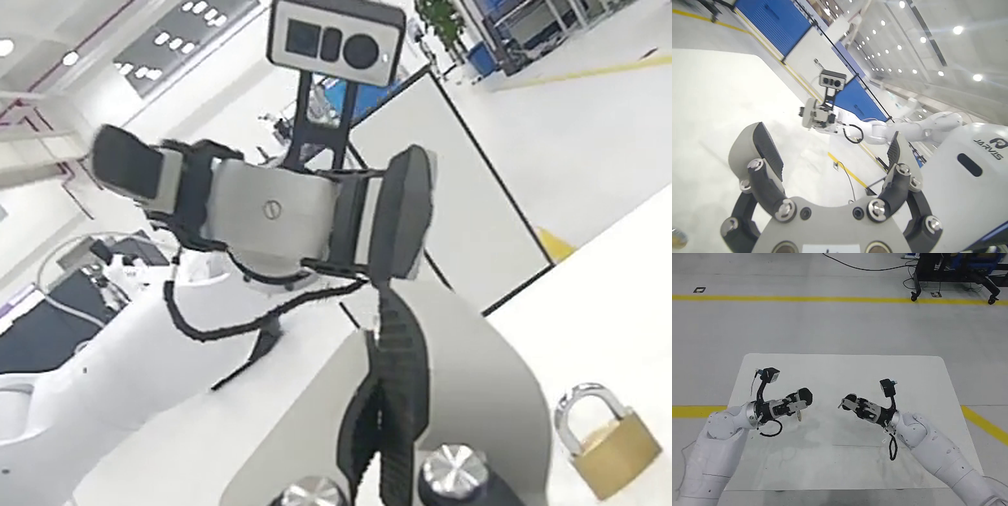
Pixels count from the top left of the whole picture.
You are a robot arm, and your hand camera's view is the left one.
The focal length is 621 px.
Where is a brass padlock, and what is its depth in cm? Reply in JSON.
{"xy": [609, 441], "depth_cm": 33.6}
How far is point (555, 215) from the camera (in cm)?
311.8
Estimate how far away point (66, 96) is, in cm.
641.0
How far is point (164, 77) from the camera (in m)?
6.406
